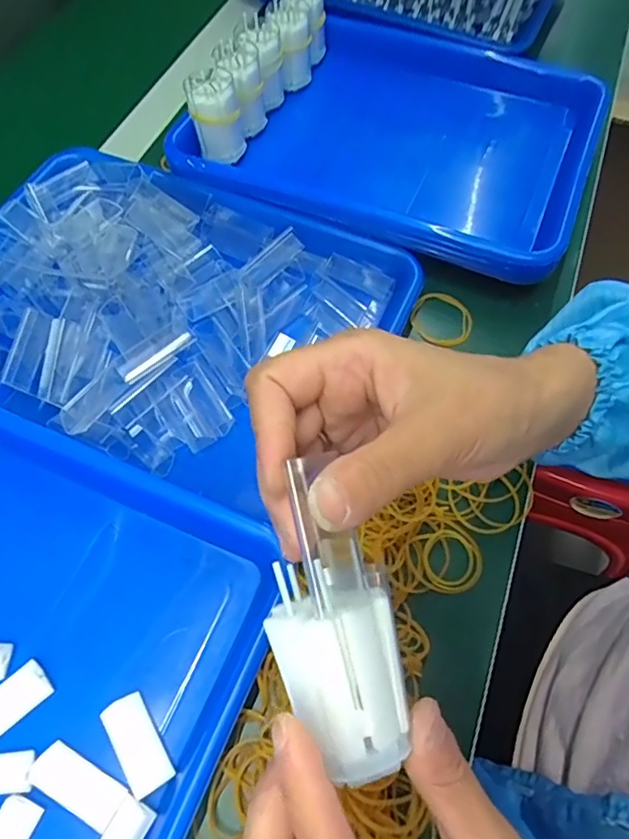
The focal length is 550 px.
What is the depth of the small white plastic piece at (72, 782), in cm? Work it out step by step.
Endpoints: (37, 757), (115, 813)
Real size ≈ 4.8 cm
Apparent size = sqrt((115 - 37)^2 + (813 - 757)^2) = 96 px
Depth = focal length * real size / apparent size = 550 * 4.8 / 96 = 27.5 cm
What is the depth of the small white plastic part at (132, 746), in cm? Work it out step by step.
Endpoints: (116, 700), (157, 789)
Real size ≈ 5.1 cm
Apparent size = sqrt((157 - 116)^2 + (789 - 700)^2) = 98 px
Depth = focal length * real size / apparent size = 550 * 5.1 / 98 = 28.6 cm
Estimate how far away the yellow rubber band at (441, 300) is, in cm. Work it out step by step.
Endpoints: (409, 320), (472, 320)
Real size ≈ 4.9 cm
Apparent size = 472 - 409 = 63 px
Depth = focal length * real size / apparent size = 550 * 4.9 / 63 = 42.8 cm
